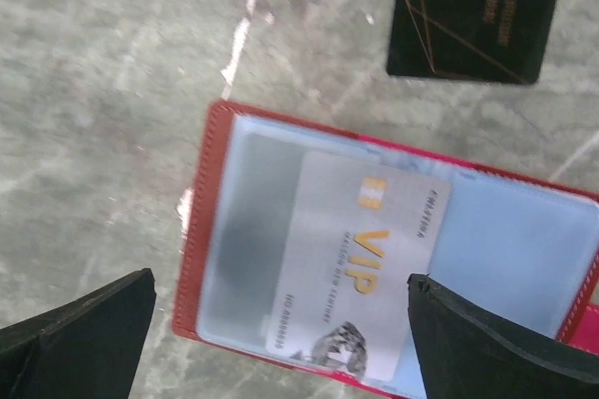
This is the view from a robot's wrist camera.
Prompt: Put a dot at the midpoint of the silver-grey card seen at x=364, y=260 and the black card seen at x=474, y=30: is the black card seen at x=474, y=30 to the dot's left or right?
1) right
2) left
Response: 1) right

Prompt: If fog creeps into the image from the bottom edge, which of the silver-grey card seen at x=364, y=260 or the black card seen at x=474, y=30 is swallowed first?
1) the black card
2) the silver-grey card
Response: 2) the silver-grey card

